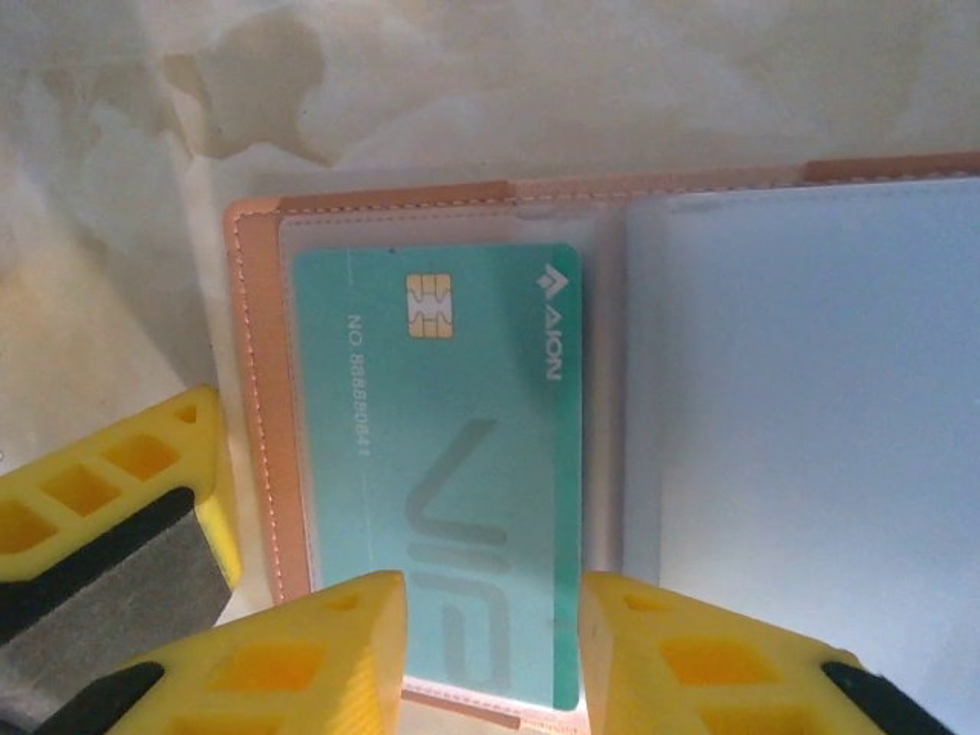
Own-frame vertical TCP shift toward the teal credit card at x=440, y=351:
Up
remaining stroke from the fingertips to the teal credit card:
2.9 cm
the teal credit card lateral displacement from the fingertips:
0.9 cm left
